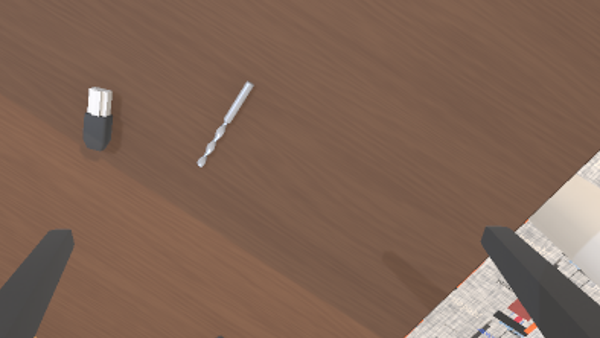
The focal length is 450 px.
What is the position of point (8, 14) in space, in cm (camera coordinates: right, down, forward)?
(-17.3, -9.2, 25.0)

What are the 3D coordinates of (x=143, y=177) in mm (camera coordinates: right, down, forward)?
(-101, 6, 280)

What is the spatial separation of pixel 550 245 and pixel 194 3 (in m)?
1.177

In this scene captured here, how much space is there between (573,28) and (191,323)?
11.19 inches

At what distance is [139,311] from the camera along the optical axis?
1.026 ft

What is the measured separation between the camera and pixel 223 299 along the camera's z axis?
1.006 ft

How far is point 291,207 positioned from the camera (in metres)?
0.284

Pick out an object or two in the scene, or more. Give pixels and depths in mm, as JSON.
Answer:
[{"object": "plug", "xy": [98, 119], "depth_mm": 257}]

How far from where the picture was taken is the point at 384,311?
305 mm

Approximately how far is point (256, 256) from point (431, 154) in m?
0.123

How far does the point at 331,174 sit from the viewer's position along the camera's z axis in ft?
0.907

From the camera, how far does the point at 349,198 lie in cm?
28.1

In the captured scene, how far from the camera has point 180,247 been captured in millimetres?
295

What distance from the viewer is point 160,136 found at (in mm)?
271
